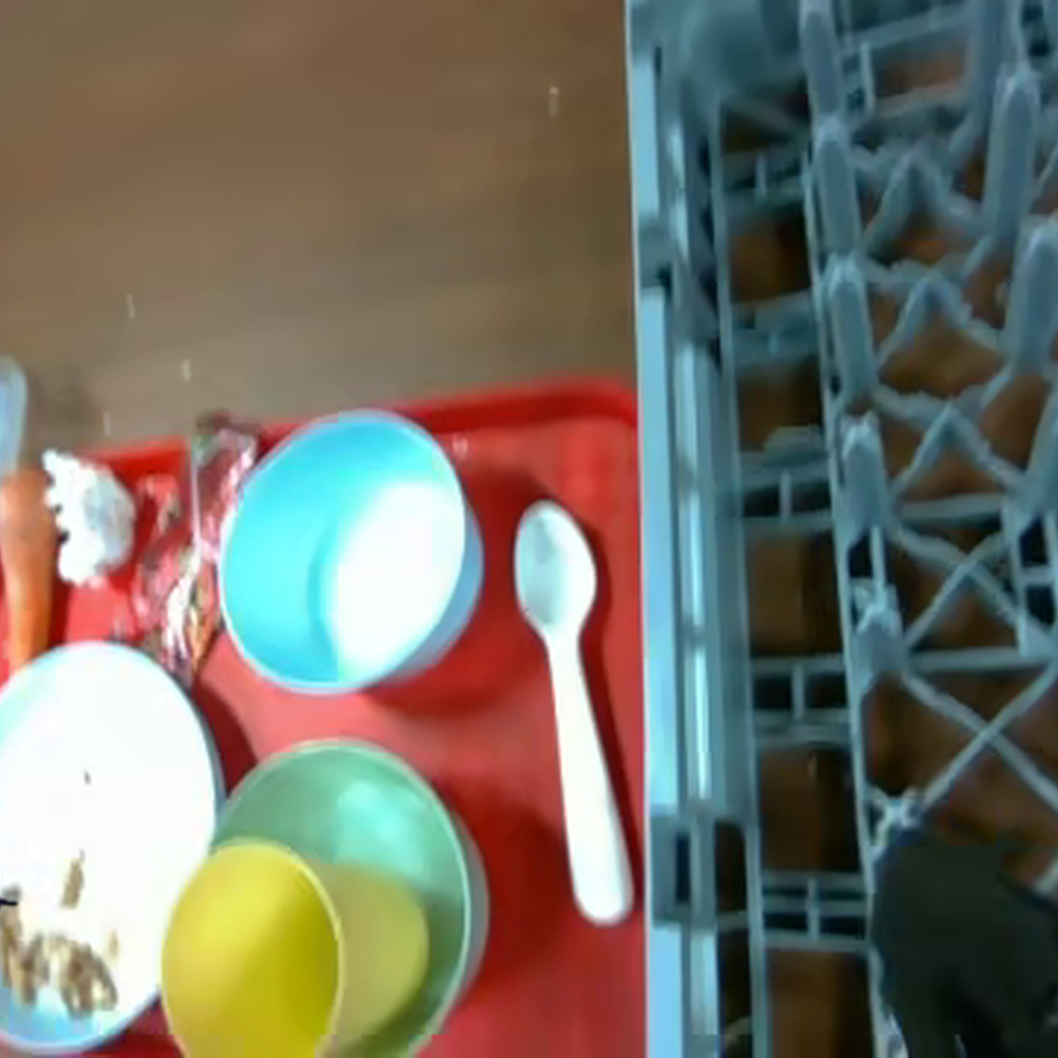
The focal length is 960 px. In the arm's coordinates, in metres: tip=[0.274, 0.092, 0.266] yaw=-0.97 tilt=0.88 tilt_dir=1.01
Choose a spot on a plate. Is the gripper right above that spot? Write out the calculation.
Plate: pixel (83, 777)
Going straight down, the gripper lands at: (772, 878)
Offset right in the image ≈ -0.321 m
Offset up in the image ≈ 0.046 m
Image right, in the arm's axes = (cos(yaw), sin(yaw)) = (cos(-0.97), sin(-0.97)) = (0.565, -0.825)
Image up, in the arm's axes = (-sin(yaw), cos(yaw)) = (0.825, 0.565)
Move = offset right × image right + offset up × image up = -0.321 × (0.565, -0.825) + 0.046 × (0.825, 0.565) = (-0.143, 0.291) m
Target = tip + move = (0.274, 0.092) + (-0.143, 0.291) = (0.131, 0.383) m
Distance to move = √((-0.143)² + 0.291²) = 0.324 m
Lined up (within 0.02 m)? 0.324 ≥ 0.02, so no
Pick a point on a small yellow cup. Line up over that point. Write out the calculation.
Small yellow cup: pixel (298, 936)
Going straight down, the gripper lands at: (772, 878)
Offset right in the image ≈ -0.158 m
Offset up in the image ≈ -0.020 m
Image right, in the arm's axes = (cos(yaw), sin(yaw)) = (cos(-0.97), sin(-0.97)) = (0.565, -0.825)
Image up, in the arm's axes = (-sin(yaw), cos(yaw)) = (0.825, 0.565)
Move = offset right × image right + offset up × image up = -0.158 × (0.565, -0.825) + (-0.020) × (0.825, 0.565) = (-0.106, 0.119) m
Target = tip + move = (0.274, 0.092) + (-0.106, 0.119) = (0.168, 0.211) m
Distance to move = √((-0.106)² + 0.119²) = 0.159 m
Lined up already (within 0.02 m)? 0.159 ≥ 0.02, so no
